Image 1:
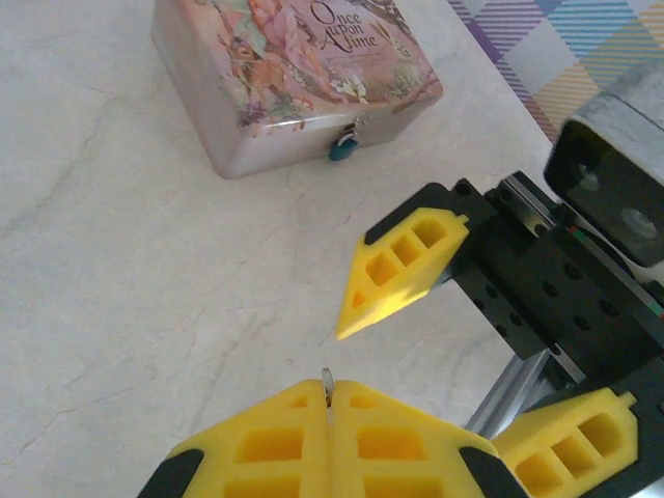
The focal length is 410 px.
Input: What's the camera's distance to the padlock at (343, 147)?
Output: 15.7 in.
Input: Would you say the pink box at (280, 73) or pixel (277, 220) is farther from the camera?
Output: Pixel (277, 220).
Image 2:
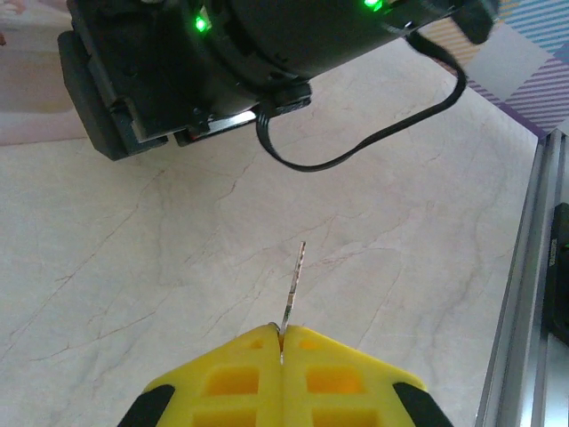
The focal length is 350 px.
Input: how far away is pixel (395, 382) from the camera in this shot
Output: 2.5 in.
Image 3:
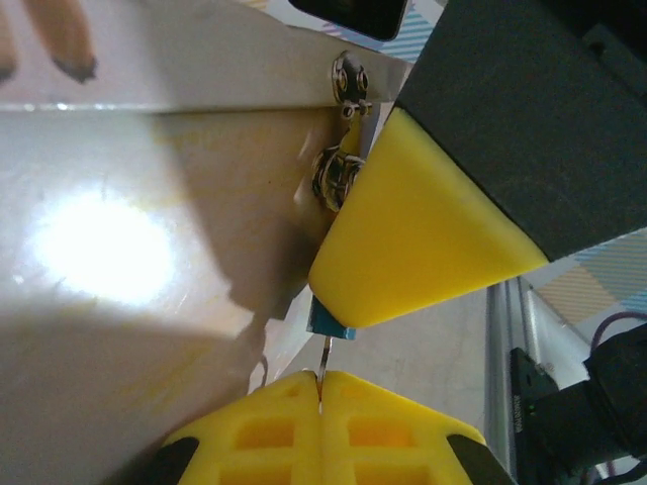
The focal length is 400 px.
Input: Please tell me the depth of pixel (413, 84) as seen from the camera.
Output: 2.4 in.
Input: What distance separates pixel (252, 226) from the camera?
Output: 2.9 in.
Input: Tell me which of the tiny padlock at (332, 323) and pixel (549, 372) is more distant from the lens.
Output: Pixel (549, 372).
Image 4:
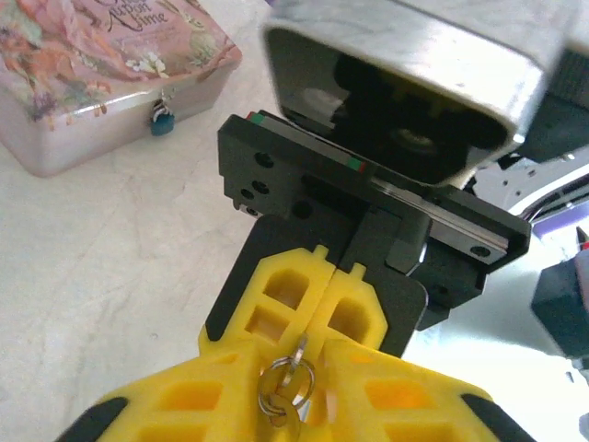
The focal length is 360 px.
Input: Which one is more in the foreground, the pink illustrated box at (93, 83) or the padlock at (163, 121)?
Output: The pink illustrated box.
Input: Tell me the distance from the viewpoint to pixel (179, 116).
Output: 16.3 in.
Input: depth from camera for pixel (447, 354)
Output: 20.1 in.
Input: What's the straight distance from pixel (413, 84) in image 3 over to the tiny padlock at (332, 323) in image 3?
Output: 2.0 in.
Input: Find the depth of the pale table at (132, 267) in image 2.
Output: 8.4 in.
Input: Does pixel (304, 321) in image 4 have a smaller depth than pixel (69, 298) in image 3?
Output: No.
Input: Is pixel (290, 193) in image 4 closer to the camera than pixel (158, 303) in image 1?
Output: Yes.
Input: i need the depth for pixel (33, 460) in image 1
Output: 9.8 in.
